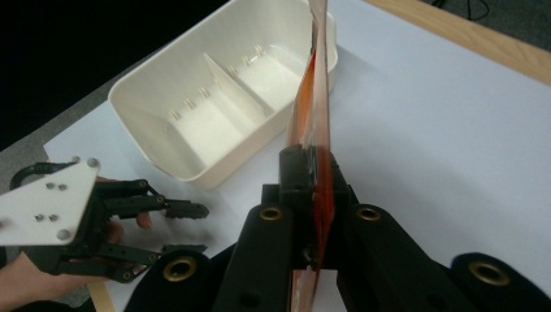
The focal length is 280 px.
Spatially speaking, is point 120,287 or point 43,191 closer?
point 43,191

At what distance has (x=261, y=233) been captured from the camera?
0.213ft

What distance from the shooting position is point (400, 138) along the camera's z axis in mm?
315

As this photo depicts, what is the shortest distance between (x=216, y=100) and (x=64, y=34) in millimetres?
973

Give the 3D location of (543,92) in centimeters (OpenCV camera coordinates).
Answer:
(29.1, -6.8, 30.4)

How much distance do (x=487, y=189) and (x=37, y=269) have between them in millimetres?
400

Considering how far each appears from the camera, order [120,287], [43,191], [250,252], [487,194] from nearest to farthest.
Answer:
1. [250,252]
2. [43,191]
3. [487,194]
4. [120,287]

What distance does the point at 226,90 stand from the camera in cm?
37.9

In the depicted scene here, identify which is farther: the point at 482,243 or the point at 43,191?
the point at 482,243

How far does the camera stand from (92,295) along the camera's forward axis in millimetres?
312

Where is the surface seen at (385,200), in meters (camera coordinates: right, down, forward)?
(0.113, 0.046, 0.288)

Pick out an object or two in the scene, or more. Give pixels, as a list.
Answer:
- orange film (313, 117)

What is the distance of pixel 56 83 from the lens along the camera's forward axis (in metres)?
1.110

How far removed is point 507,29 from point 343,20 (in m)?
1.124

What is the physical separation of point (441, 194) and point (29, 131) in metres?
1.497

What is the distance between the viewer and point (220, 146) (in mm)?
360

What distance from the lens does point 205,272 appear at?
5.7 cm

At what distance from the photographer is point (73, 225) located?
0.181m
